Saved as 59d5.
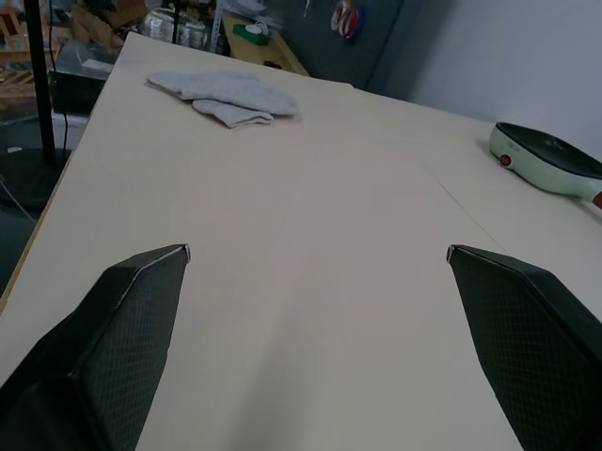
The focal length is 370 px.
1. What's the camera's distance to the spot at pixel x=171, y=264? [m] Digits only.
0.090
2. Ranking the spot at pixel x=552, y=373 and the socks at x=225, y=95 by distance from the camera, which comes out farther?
socks at x=225, y=95
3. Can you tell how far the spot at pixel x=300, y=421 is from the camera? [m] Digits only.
0.163
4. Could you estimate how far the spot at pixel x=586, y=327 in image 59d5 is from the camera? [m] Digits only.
0.060
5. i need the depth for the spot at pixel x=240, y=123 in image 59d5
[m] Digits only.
0.411
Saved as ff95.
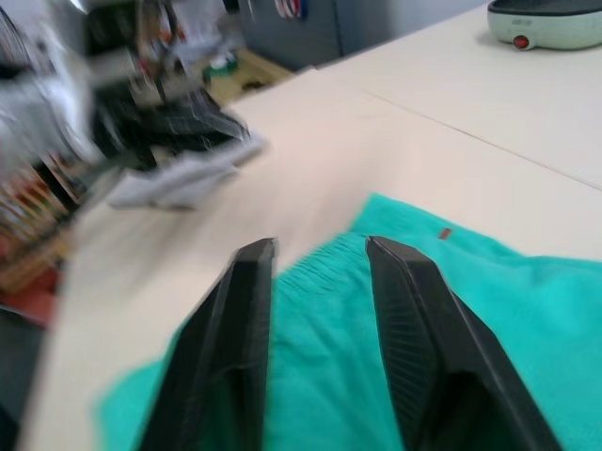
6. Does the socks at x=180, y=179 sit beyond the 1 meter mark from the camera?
No.
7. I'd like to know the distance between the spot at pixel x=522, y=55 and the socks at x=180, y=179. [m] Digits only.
0.471
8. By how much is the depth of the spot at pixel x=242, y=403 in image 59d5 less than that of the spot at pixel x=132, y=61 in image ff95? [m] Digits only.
0.057
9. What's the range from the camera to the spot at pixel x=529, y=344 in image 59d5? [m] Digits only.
0.068
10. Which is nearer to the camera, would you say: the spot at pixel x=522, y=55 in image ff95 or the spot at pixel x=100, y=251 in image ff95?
spot at pixel x=100, y=251 in image ff95
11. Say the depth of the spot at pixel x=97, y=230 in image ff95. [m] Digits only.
0.403
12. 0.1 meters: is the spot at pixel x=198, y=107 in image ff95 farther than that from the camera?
Yes.
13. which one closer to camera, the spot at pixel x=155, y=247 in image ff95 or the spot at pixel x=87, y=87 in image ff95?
spot at pixel x=87, y=87 in image ff95
